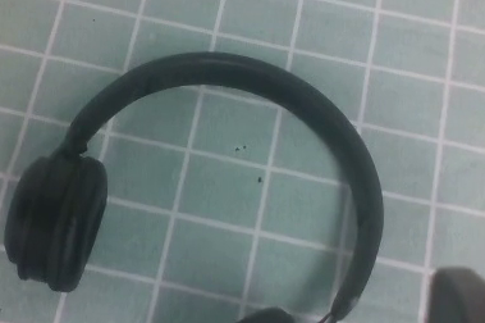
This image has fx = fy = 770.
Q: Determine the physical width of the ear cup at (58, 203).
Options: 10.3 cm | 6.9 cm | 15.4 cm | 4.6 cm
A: 4.6 cm
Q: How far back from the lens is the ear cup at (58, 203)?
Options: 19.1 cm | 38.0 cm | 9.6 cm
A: 38.0 cm
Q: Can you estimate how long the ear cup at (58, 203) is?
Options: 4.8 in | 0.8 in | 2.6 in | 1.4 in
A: 2.6 in
